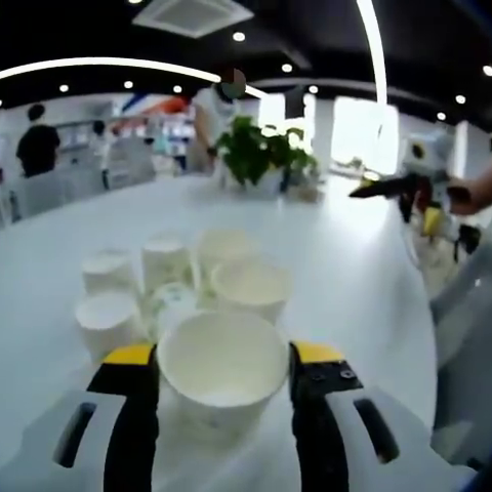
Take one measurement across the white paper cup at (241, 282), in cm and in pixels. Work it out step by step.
Actual size ≈ 7.1 cm
Opposite edges: (213, 274), (288, 297)
Size in the image = √((288 − 213)² + (297 − 274)²) = 78 px
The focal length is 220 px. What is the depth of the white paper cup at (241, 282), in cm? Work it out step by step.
Depth = focal length × actual size ÷ size in the image = 220 × 7.1 ÷ 78 = 20.0 cm
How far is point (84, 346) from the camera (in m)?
0.207
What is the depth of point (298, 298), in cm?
29.5
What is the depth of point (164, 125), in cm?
452.2
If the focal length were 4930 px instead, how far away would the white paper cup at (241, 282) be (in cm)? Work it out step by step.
Depth = focal length × actual size ÷ size in the image = 4930 × 7.1 ÷ 78 = 448.8 cm
